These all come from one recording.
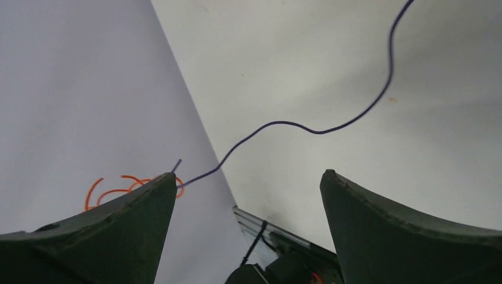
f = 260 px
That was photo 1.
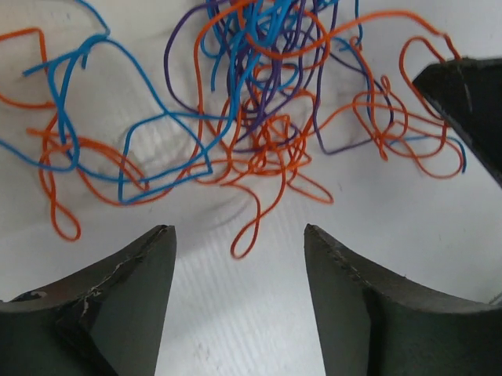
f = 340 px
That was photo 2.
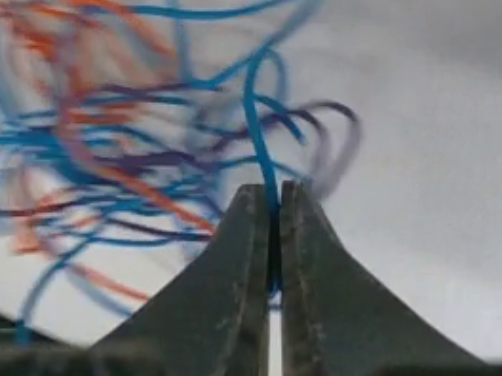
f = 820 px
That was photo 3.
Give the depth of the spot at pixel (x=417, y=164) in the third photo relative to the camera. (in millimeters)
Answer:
196 millimeters
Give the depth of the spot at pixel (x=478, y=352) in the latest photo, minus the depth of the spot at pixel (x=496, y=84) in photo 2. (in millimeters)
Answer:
70 millimeters
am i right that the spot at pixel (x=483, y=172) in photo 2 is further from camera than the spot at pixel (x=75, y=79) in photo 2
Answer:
yep
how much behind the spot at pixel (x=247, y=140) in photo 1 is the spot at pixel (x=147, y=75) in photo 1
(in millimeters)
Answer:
183 millimeters
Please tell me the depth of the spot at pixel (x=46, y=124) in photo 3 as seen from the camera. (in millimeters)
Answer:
253 millimeters
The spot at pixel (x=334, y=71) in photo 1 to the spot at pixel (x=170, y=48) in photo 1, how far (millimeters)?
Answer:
519 millimeters
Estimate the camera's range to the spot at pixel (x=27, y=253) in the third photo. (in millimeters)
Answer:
289 millimeters
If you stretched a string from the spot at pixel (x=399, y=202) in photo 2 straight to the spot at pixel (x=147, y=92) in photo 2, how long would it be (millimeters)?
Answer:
185 millimeters
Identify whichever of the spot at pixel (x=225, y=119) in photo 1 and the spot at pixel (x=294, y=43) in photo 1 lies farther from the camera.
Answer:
the spot at pixel (x=225, y=119) in photo 1
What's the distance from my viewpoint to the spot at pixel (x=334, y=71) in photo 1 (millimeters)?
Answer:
222 millimeters
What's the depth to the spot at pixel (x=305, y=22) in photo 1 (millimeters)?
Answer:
227 millimeters
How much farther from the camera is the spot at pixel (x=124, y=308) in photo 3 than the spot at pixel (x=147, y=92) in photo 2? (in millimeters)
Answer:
111 millimeters
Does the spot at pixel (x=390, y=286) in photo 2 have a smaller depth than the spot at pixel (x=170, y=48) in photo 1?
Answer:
yep
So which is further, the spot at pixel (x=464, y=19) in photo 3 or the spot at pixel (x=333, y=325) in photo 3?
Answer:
the spot at pixel (x=464, y=19) in photo 3
